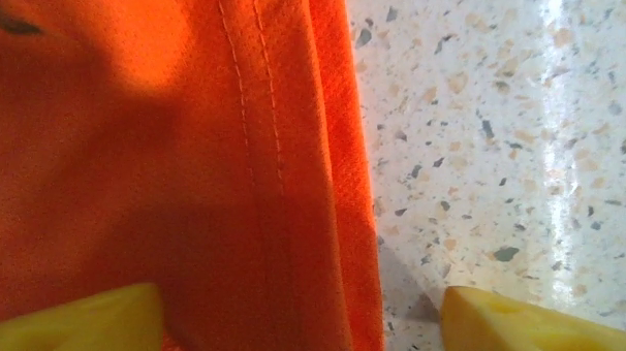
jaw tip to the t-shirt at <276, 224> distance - 0.025 meters
